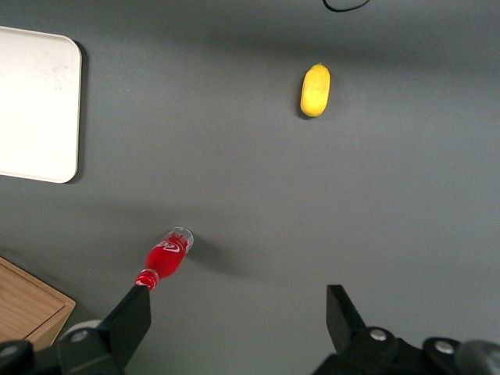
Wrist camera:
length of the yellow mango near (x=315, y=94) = 89 millimetres
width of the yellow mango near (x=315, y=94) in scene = 43 millimetres
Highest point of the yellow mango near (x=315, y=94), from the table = 50 millimetres
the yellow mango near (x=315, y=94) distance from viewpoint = 507 millimetres
